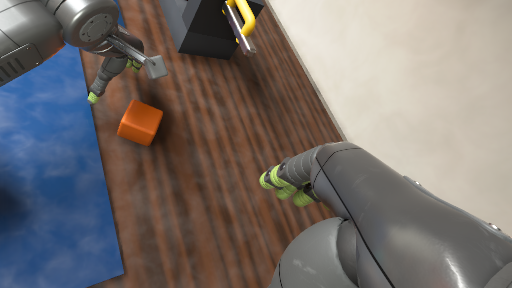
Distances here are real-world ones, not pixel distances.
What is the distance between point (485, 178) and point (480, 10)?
1.09 metres

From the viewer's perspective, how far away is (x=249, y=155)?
0.64m

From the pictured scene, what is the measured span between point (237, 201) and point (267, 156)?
0.528 ft

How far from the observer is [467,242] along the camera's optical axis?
65mm

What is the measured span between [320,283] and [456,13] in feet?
7.75

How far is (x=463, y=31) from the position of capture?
5.837ft

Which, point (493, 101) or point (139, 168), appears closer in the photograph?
point (139, 168)

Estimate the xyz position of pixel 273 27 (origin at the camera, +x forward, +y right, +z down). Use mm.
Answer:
(1057, 70, -464)

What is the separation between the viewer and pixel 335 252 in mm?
89

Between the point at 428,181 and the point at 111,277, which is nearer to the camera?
the point at 111,277

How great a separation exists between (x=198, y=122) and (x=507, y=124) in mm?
1997

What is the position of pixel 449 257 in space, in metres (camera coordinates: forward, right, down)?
(0.063, 0.046, 0.027)

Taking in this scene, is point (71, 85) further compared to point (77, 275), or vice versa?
point (71, 85)

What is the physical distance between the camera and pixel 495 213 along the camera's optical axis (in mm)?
1730

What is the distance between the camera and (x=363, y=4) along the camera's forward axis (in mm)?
2277

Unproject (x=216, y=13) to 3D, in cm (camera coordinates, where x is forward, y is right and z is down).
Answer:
(62.1, -9.3, -30.6)

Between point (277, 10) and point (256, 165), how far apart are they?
288.2cm

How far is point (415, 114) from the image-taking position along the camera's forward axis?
6.692 ft

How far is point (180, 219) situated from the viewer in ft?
1.55

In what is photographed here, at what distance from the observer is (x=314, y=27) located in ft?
8.77

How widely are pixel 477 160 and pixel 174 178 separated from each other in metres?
2.08

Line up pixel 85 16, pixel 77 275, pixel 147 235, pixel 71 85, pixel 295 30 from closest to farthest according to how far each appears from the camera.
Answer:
pixel 85 16 → pixel 77 275 → pixel 147 235 → pixel 71 85 → pixel 295 30

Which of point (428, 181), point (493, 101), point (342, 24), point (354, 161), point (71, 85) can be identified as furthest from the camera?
point (342, 24)
